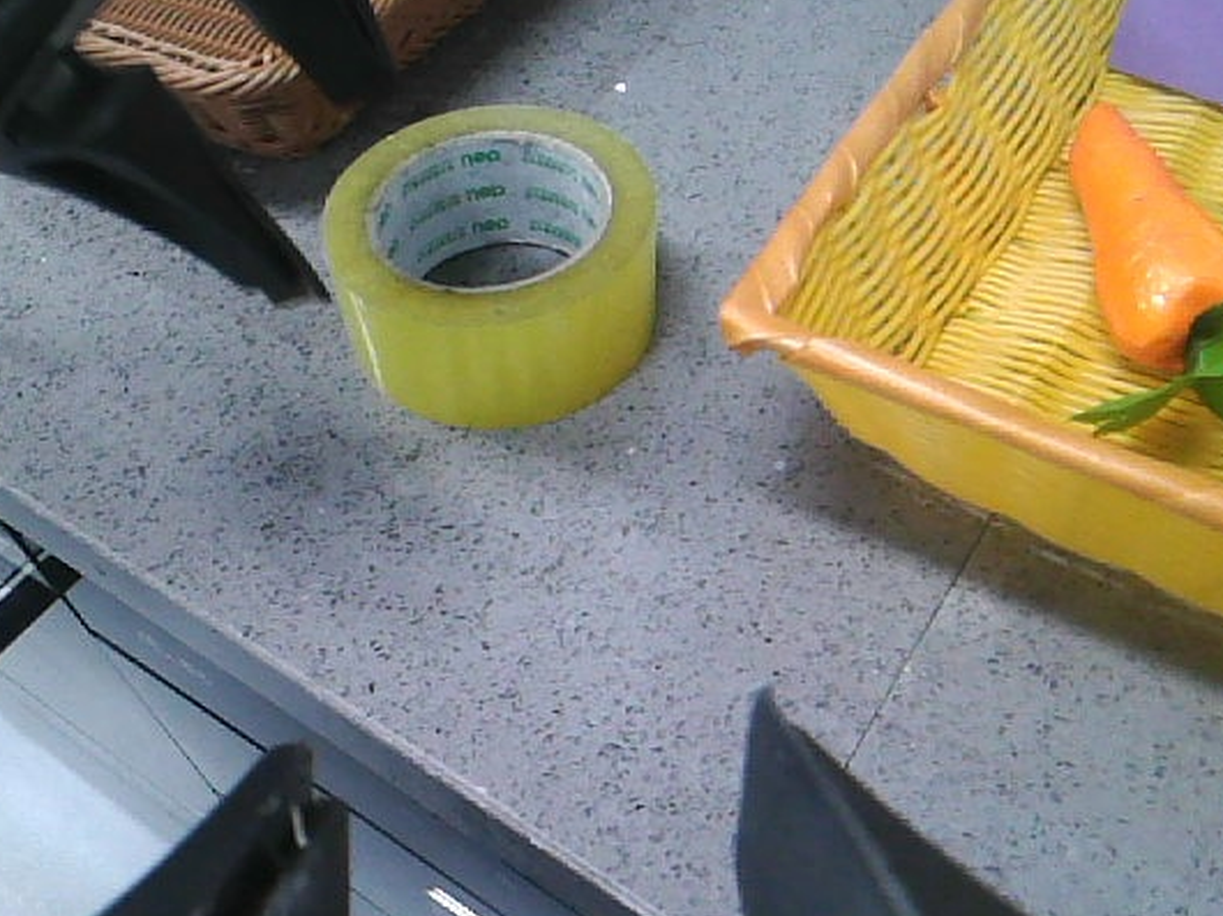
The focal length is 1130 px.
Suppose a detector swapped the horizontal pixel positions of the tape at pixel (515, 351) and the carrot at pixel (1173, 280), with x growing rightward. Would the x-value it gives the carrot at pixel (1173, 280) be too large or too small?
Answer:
Too small.
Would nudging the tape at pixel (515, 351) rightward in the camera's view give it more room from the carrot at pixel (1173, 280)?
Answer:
No.
